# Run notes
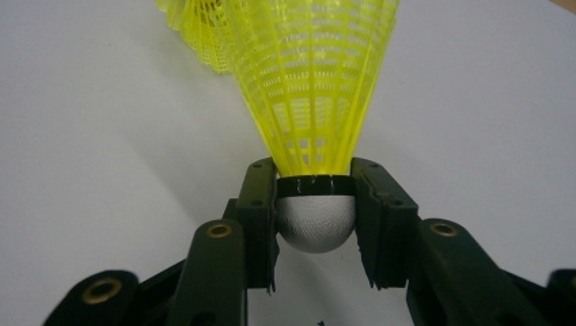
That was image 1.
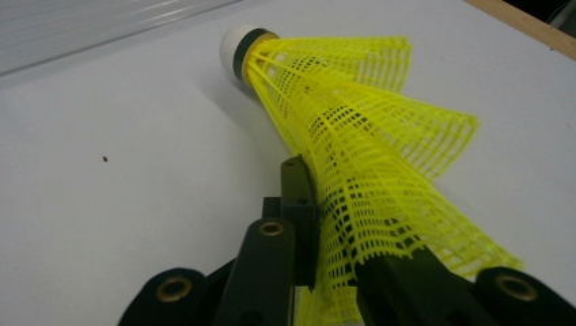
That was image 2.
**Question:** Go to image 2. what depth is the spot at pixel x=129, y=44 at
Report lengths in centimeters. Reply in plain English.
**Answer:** It's roughly 15.8 cm from the lens.

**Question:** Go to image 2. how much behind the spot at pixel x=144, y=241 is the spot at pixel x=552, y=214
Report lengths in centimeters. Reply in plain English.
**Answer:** I'd say 3.3 cm.

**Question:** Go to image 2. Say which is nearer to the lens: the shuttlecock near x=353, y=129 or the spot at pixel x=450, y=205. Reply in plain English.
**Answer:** The shuttlecock near x=353, y=129 is closer.

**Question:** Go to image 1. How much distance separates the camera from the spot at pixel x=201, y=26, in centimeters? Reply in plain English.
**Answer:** Approximately 16.2 cm.

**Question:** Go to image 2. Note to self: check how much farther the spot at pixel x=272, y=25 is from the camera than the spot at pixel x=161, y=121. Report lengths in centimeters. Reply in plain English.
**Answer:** About 5.2 cm further away.

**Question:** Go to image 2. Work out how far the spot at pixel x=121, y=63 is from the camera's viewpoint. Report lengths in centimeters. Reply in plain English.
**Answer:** It's roughly 15.0 cm from the lens.

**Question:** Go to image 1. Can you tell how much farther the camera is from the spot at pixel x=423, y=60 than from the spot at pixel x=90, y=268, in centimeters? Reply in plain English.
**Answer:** 9.4 cm.

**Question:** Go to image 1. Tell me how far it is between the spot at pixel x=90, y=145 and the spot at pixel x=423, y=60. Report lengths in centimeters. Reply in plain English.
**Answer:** Around 21.8 cm, point to point.

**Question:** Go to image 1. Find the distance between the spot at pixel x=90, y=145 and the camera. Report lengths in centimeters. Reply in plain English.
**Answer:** Maybe 14.7 cm.

